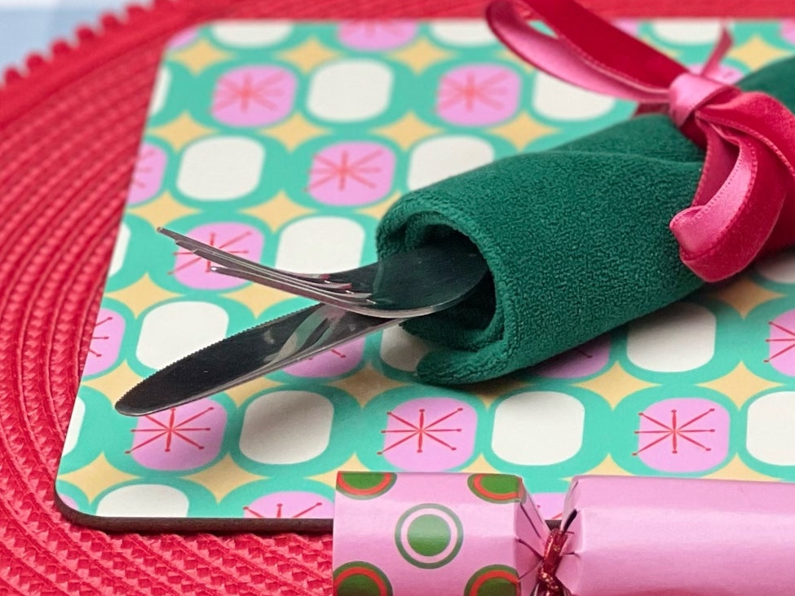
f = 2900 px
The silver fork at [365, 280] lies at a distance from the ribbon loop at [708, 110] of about 3.8 inches.
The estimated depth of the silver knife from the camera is 25.7 inches.
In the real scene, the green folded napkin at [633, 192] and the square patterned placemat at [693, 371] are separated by 1.8 inches, point to point.
